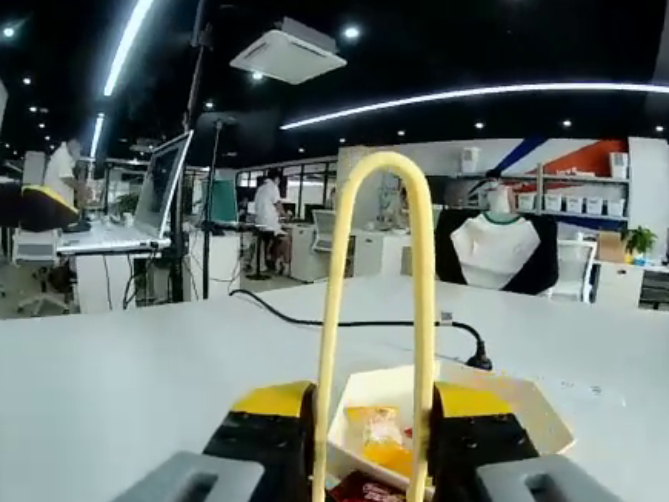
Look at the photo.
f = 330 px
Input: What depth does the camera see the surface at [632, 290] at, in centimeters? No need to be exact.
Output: Approximately 164 cm.
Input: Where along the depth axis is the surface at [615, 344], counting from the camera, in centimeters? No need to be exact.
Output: Its depth is about 40 cm.
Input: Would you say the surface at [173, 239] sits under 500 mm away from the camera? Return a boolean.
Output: False
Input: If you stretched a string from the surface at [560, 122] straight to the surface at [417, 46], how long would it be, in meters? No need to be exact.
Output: My estimate is 2.73 m.
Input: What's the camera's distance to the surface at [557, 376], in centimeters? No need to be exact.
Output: 33 cm or so.
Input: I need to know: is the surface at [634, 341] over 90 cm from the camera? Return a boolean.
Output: False
